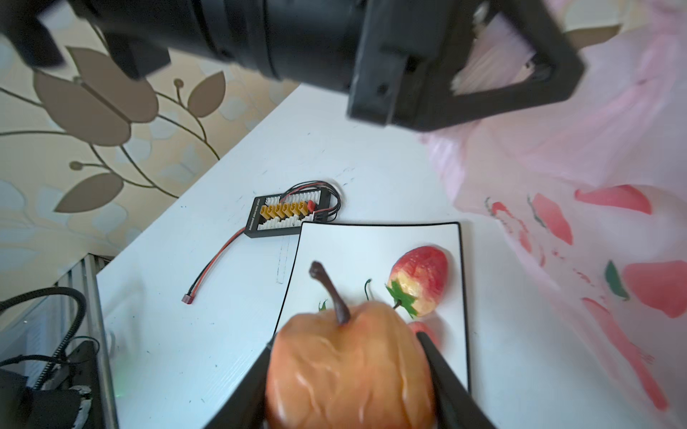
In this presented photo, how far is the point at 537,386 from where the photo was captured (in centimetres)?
21.2

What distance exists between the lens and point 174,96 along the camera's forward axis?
20.61 inches

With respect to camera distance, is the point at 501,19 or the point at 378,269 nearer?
the point at 501,19

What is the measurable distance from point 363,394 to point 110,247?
2.373ft

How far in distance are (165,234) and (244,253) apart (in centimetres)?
21.2

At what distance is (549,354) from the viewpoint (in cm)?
22.1

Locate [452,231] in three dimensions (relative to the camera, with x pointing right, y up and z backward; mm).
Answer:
(125, -28, -294)

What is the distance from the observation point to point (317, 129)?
1.607 ft

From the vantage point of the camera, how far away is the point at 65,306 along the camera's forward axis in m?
0.44

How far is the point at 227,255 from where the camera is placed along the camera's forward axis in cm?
39.7

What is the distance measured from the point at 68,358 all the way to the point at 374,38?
59.6cm

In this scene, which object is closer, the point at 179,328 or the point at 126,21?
the point at 126,21

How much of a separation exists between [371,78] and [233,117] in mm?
650

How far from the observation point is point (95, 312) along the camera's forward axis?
1.379ft

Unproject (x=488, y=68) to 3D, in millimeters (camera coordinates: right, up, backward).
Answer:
(62, 59, -108)

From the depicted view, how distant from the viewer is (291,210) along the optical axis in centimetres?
37.1

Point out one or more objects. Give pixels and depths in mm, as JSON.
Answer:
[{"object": "orange round fruit", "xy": [349, 379], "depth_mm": 69}]

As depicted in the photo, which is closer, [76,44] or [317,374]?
[317,374]
